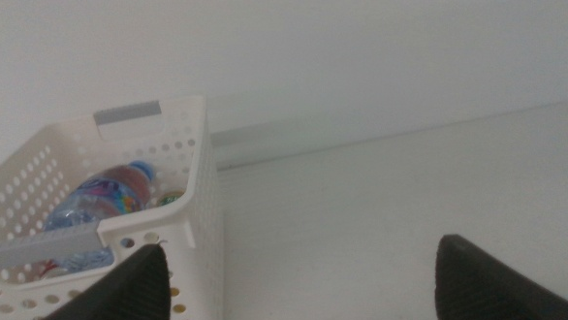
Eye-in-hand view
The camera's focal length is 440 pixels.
The camera sees the point at [460, 92] at a depth of 63.9 cm.
Seen from the camera, the point at [478, 266] lies at a depth of 9.6 cm.
Seen from the camera, the point at [526, 272] lies at a depth of 35.3 cm.
The point at [14, 298] and the point at [460, 92] sit about 58.9 cm from each other.
